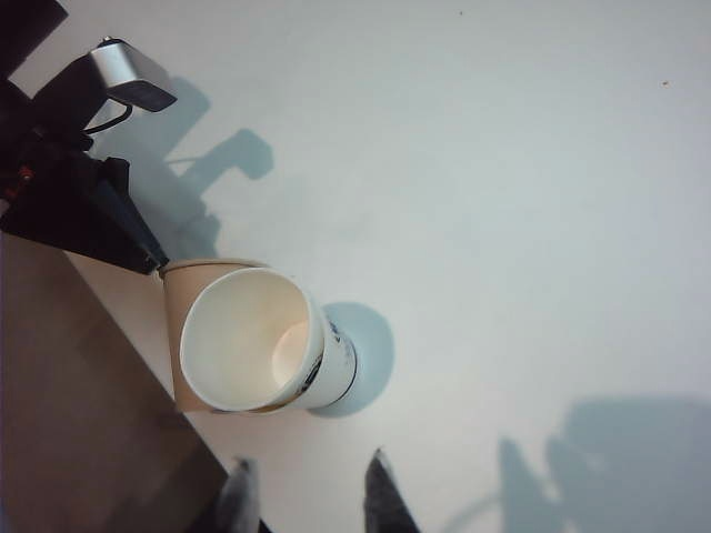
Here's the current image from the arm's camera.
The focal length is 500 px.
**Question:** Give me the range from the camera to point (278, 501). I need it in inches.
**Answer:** 13.1 inches

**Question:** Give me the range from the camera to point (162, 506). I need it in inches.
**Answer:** 45.4 inches

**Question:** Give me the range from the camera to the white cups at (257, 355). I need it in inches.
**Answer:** 13.6 inches

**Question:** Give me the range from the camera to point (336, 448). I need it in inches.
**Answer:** 13.1 inches

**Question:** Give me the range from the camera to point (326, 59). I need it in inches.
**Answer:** 17.5 inches

